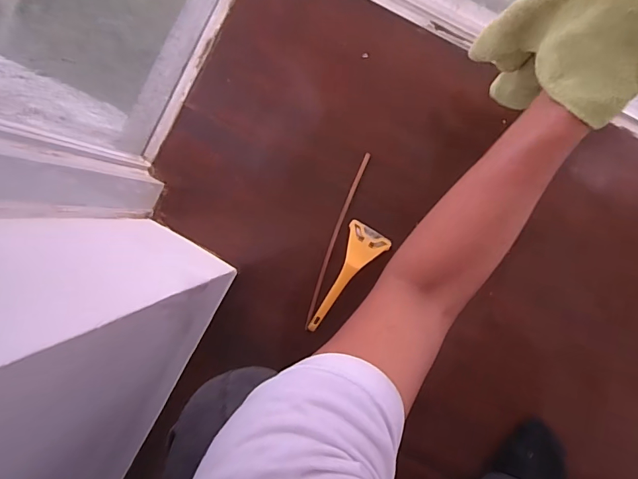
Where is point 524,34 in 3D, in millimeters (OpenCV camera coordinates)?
(175, -174, 359)

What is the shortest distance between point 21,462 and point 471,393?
62.6 cm

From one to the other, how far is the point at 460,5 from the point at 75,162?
1.574 ft

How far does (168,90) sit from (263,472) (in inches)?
20.69

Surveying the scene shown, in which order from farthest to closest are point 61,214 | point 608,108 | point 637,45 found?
1. point 61,214
2. point 608,108
3. point 637,45

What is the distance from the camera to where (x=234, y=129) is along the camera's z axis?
2.031 ft

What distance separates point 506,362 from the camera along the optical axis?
2.275ft

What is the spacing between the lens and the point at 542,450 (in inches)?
21.75

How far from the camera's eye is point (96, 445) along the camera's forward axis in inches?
17.43

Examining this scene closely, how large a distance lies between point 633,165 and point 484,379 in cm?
39.4

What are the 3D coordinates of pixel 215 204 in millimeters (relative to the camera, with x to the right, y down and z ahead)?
(-153, -52, 642)

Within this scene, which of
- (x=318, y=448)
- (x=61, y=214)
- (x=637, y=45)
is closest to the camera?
(x=318, y=448)

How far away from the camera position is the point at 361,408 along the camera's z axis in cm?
25.4

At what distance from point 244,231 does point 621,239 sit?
55.4 cm

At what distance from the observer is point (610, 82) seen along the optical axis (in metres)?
0.284

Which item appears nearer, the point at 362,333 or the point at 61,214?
the point at 362,333

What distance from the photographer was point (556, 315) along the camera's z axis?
2.160ft

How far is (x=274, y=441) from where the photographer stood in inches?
8.93

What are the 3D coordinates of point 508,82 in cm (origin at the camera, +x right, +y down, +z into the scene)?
(20.6, -17.1, 46.0)

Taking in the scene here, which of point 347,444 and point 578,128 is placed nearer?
point 347,444

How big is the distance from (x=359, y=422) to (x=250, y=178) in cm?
45.9

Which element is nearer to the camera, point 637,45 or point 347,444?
point 347,444

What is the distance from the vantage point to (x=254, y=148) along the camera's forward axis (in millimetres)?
629
